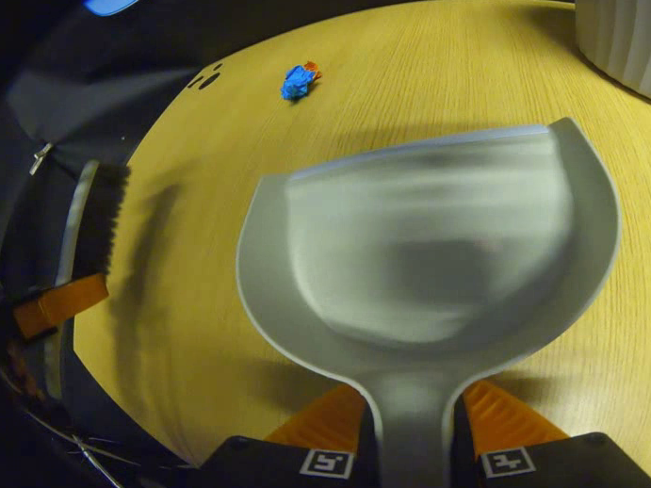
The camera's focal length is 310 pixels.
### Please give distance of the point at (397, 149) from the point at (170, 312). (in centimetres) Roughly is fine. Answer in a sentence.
In the real scene, the point at (397, 149) and the point at (170, 312) are separated by 23 centimetres, point to point.

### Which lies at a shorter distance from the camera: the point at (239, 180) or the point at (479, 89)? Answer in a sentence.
Of the point at (239, 180) and the point at (479, 89), nearest the camera position is the point at (479, 89).

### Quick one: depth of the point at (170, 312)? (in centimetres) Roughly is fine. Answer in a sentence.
Looking through the camera, the point at (170, 312) is about 23 centimetres away.

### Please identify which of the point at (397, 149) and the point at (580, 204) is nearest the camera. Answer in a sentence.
Of the point at (397, 149) and the point at (580, 204), the lower depth value goes to the point at (580, 204).

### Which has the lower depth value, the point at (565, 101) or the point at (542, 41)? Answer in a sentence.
Of the point at (542, 41) and the point at (565, 101), the one nearer the lens is the point at (565, 101).

